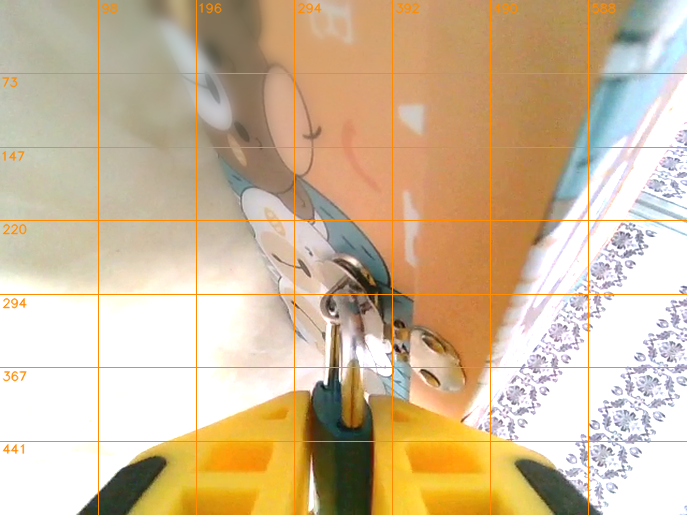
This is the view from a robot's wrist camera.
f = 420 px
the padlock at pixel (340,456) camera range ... 2.8 inches.
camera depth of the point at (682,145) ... 20.9 inches.
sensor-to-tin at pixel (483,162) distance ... 1.9 inches.
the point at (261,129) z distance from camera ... 3.0 inches.
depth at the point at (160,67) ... 3.0 inches.
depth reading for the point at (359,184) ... 2.6 inches.
